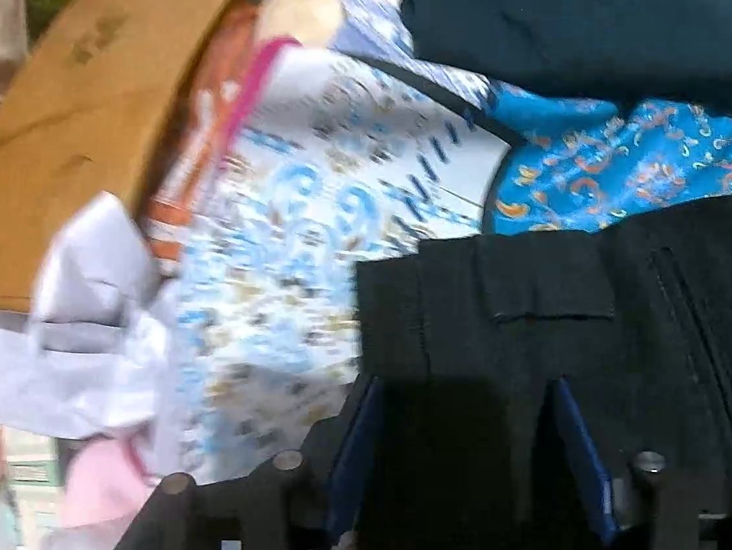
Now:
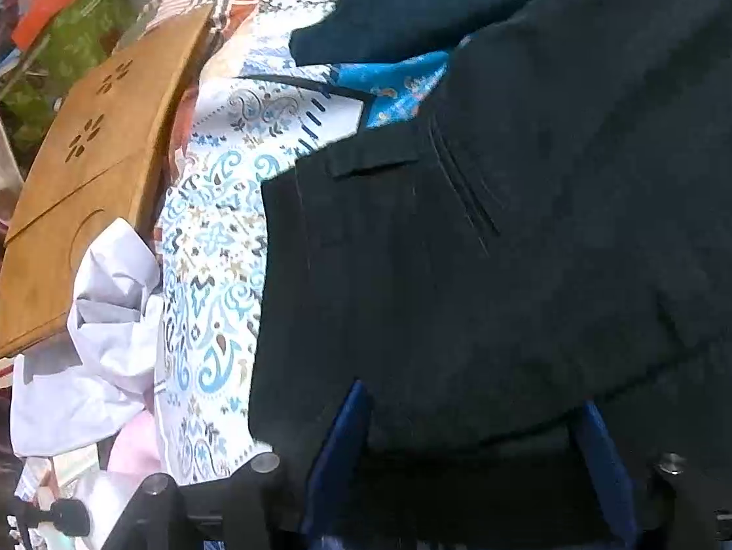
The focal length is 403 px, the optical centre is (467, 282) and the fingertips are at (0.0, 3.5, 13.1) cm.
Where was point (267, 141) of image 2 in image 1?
[364, 168]
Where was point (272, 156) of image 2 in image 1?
[367, 194]
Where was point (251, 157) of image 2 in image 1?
[335, 187]
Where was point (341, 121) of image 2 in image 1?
[473, 163]
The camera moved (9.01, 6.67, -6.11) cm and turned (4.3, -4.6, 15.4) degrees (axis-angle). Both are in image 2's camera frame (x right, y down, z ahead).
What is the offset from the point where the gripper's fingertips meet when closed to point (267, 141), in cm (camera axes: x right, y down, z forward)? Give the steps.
Match in image 1: (364, 168)
Lens distortion: too large to triangulate
Depth ≈ 22.7 cm
Right of the camera ≈ -13.0 cm
Down from the camera ≈ -9.1 cm
Offset = (right, down, depth) - fingertips = (-13.0, -9.1, 22.7) - (0.0, 3.5, 13.1) = (-13.0, -12.6, 9.6) cm
Between the fingers? no
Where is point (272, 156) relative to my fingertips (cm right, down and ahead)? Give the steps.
Match in image 1: (367, 194)
Lens distortion: too large to triangulate
Depth ≈ 22.7 cm
Right of the camera ≈ -12.5 cm
Down from the camera ≈ -8.1 cm
Offset = (right, down, depth) - fingertips = (-12.5, -8.1, 22.7) - (0.0, 3.5, 13.1) = (-12.5, -11.6, 9.6) cm
Between the fingers? no
